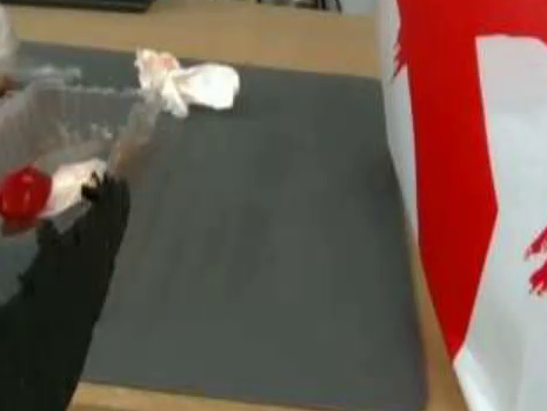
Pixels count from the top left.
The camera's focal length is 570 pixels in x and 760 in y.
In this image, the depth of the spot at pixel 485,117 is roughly 20.4 centimeters.
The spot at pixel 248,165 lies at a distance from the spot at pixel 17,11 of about 46.6 centimeters.
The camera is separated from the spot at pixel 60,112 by 45.9 centimeters.
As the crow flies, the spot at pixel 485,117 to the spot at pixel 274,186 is 22.7 centimeters.
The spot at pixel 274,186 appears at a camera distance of 41.7 centimeters.
